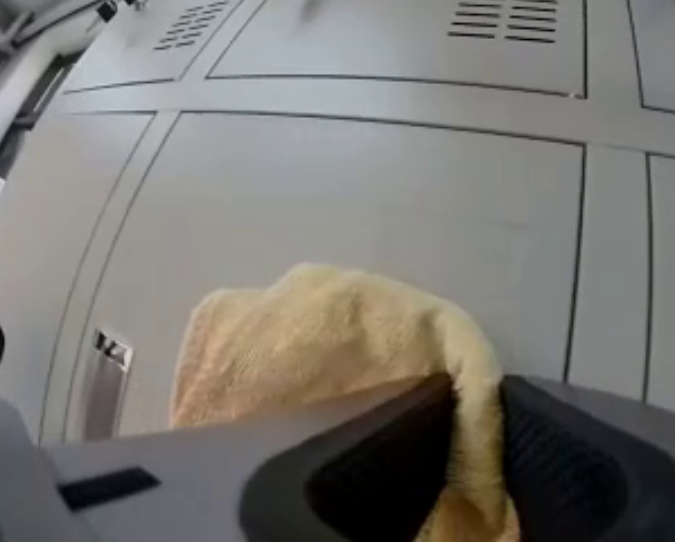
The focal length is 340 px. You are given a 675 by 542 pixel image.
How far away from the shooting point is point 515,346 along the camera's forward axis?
0.114m

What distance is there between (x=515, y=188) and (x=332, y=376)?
0.103 m

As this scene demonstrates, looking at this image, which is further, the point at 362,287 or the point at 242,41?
the point at 242,41

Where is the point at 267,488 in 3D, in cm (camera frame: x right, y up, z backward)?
(-1.4, -3.6, -5.8)

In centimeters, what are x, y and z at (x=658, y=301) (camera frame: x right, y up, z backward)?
(11.6, -1.8, -9.1)

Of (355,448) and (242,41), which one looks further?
(242,41)

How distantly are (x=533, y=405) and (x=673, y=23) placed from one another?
0.793 ft

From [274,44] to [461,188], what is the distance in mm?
183

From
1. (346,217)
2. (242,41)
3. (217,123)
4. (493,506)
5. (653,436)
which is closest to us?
(653,436)

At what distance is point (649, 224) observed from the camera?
0.320 ft

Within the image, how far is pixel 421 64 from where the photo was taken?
0.546 ft

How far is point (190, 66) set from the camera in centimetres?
25.6

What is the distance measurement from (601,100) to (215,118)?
0.757 ft

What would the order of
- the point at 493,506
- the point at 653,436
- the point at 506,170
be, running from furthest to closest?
the point at 506,170 > the point at 493,506 > the point at 653,436

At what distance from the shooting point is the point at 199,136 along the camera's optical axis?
0.218m

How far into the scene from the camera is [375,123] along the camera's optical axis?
0.166 metres

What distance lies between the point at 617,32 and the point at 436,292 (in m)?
0.188

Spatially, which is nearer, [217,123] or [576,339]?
[576,339]

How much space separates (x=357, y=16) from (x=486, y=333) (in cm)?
21.8

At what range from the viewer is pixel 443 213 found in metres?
0.138

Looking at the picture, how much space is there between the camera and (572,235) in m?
0.112

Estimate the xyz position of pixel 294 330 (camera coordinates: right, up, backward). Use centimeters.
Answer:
(-1.6, -2.1, -13.1)

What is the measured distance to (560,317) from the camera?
108 millimetres
